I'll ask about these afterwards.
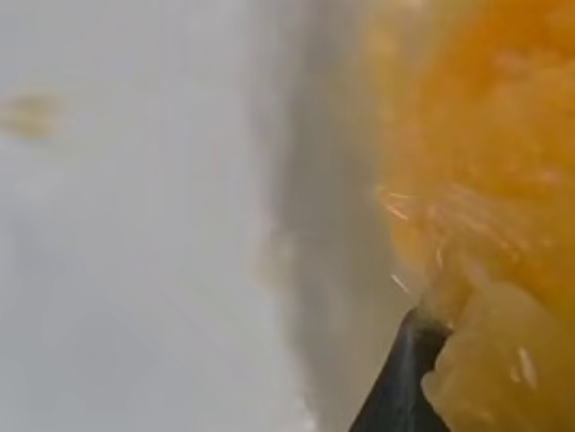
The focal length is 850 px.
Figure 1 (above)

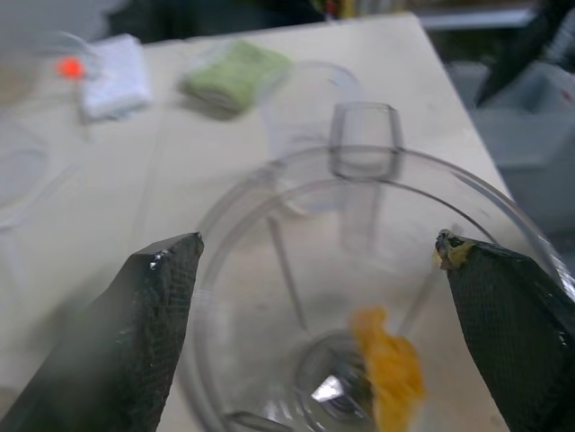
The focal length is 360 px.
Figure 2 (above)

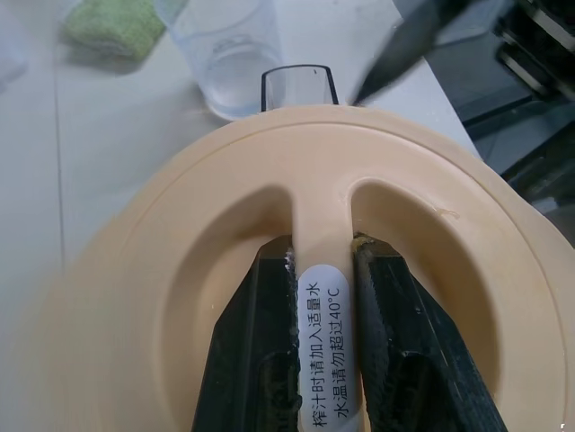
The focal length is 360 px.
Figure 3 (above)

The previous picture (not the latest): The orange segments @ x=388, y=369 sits 21.4 cm from the camera.
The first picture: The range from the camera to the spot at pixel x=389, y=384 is 7.1 cm.
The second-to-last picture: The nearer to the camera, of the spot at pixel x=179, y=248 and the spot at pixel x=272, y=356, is the spot at pixel x=179, y=248.
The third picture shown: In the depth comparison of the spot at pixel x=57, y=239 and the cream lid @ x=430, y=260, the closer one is the cream lid @ x=430, y=260.
